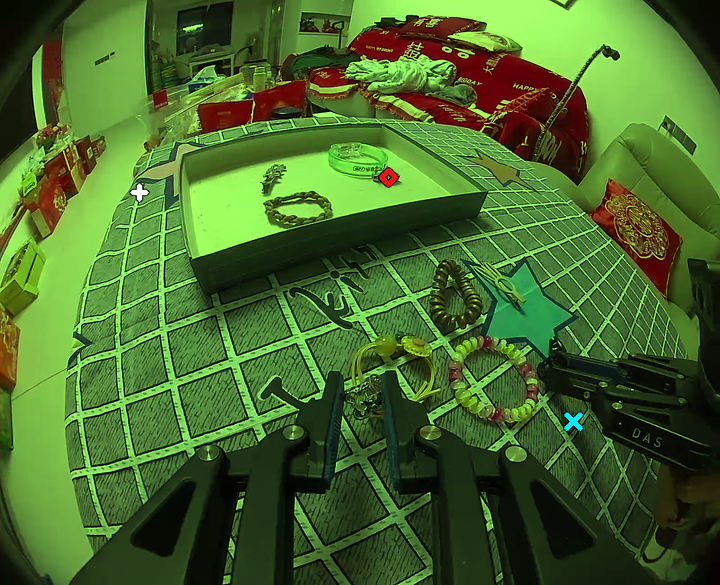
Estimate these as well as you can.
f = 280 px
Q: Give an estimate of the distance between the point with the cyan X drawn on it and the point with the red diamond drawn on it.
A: approximately 30.5 centimeters
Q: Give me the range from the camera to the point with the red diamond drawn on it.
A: approximately 29.4 centimeters
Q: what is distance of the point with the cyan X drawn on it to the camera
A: approximately 15.5 centimeters
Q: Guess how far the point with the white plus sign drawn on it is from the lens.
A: approximately 24.9 centimeters
